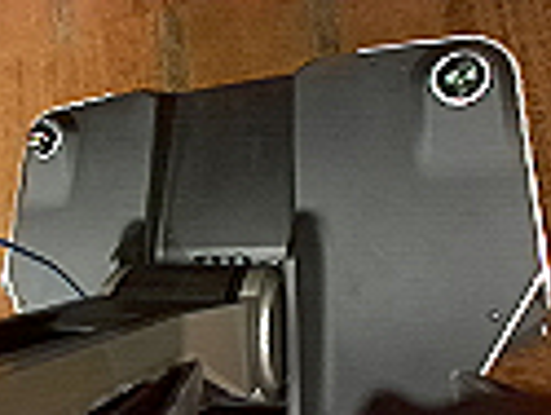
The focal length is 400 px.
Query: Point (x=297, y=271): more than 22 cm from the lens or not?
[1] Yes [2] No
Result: 1
